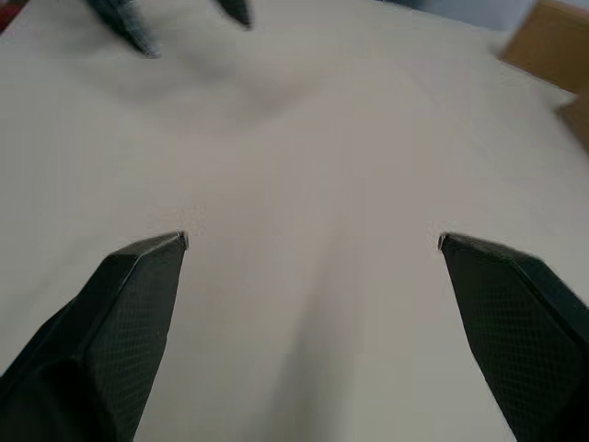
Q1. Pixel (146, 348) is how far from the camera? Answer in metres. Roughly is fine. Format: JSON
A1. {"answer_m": 0.07}

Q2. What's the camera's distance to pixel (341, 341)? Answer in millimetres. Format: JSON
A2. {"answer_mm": 159}

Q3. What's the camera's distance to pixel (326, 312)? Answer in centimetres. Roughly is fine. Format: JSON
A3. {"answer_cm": 17}

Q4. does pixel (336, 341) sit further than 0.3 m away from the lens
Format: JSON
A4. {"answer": false}

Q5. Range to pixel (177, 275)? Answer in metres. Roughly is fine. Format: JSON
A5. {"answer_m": 0.09}

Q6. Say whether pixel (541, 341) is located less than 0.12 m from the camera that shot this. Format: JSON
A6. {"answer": true}

